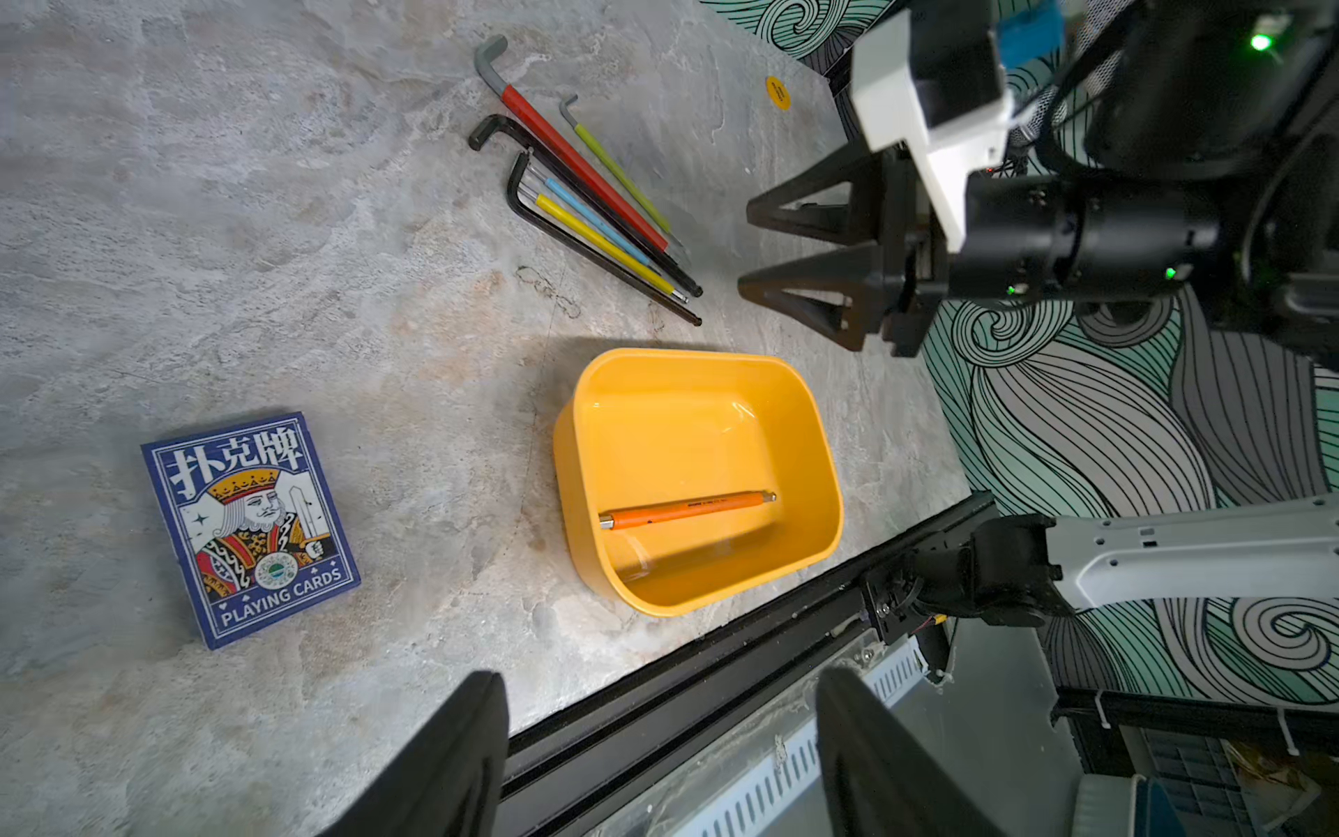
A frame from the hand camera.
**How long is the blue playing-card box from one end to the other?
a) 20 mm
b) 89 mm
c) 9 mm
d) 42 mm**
b

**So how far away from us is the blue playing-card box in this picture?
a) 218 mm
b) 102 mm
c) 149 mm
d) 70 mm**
a

